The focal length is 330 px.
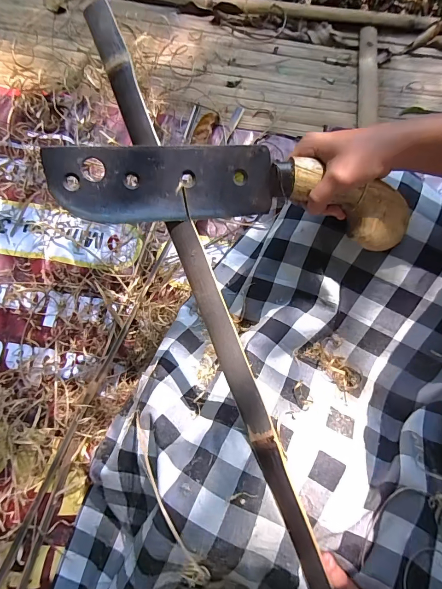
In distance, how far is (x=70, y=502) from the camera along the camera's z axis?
0.477 meters

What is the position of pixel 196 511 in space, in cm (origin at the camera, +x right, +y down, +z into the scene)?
(-2.2, 19.9, 30.9)

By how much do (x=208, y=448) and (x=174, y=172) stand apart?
10.88 inches

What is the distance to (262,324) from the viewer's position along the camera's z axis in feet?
1.371

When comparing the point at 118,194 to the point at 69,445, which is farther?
the point at 69,445

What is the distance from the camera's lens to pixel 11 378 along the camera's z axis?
1.675 feet

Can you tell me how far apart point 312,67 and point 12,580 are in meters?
1.027

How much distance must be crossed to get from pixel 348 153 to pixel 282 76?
50.7cm

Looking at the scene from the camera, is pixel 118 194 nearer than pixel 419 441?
Yes

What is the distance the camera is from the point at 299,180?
1.100 feet

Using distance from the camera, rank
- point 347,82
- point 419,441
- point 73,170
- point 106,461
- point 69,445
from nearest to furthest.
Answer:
point 73,170
point 419,441
point 106,461
point 69,445
point 347,82

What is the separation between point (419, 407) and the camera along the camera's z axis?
1.258ft

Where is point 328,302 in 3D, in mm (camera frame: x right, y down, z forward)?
(134, 9, 413)

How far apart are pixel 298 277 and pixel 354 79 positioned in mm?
542

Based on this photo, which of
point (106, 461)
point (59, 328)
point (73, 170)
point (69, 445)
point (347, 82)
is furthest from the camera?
point (347, 82)

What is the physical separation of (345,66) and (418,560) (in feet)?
2.766

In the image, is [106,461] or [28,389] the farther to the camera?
[28,389]

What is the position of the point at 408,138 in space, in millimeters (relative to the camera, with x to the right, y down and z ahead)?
(175, -146, 310)

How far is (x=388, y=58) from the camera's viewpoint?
718 millimetres

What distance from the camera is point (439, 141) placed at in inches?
12.19

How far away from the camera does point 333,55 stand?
2.360 ft

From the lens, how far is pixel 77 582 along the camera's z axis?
1.471 feet

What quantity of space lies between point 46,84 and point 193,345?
1.972ft
